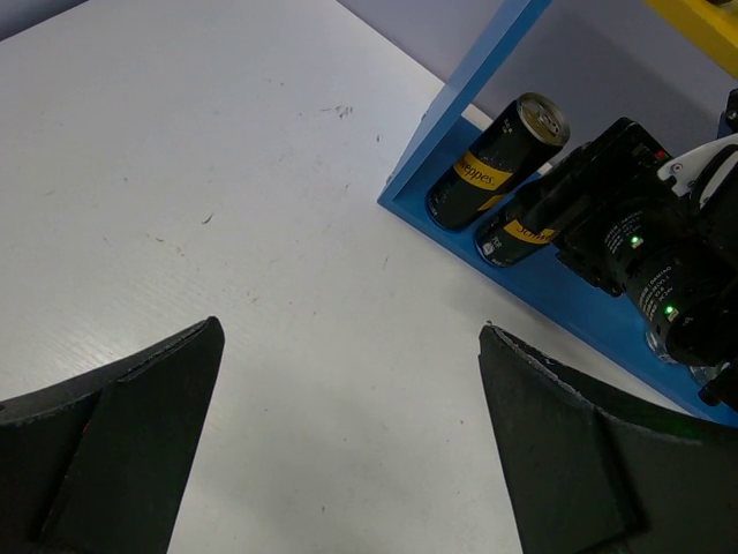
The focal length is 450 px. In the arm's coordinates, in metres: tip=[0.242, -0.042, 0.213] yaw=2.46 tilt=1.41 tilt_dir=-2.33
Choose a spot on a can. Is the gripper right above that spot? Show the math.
Can: at (528, 133)
Where the gripper would land: (227, 434)
Offset right in the picture ≈ 0.165 m
Offset up in the picture ≈ 0.217 m
Picture right, in the arm's axes = (cos(yaw), sin(yaw)) = (cos(2.46), sin(2.46)) = (-0.777, 0.630)
Picture up, in the arm's axes = (-sin(yaw), cos(yaw)) = (-0.630, -0.777)
Move = offset right · picture right + offset up · picture up = 0.165 · (-0.777, 0.630) + 0.217 · (-0.630, -0.777) = (-0.265, -0.065) m
Goal = tip + move = (0.242, -0.042) + (-0.265, -0.065) = (-0.023, -0.107) m
Length of the move = √((-0.265)² + (-0.065)²) = 0.273 m
Lined up (within 0.02 m)? 0.273 ≥ 0.02, so no
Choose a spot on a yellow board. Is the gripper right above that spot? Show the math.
Yellow board: at (706, 23)
Where the gripper would land: (227, 434)
Offset right in the picture ≈ 0.186 m
Offset up in the picture ≈ 0.204 m
Picture right, in the arm's axes = (cos(yaw), sin(yaw)) = (cos(2.46), sin(2.46)) = (-0.777, 0.630)
Picture up, in the arm's axes = (-sin(yaw), cos(yaw)) = (-0.630, -0.777)
Move = offset right · picture right + offset up · picture up = 0.186 · (-0.777, 0.630) + 0.204 · (-0.630, -0.777) = (-0.273, -0.041) m
Goal = tip + move = (0.242, -0.042) + (-0.273, -0.041) = (-0.031, -0.083) m
Length of the move = √((-0.273)² + (-0.041)²) = 0.276 m
Lined up (within 0.02 m)? 0.276 ≥ 0.02, so no
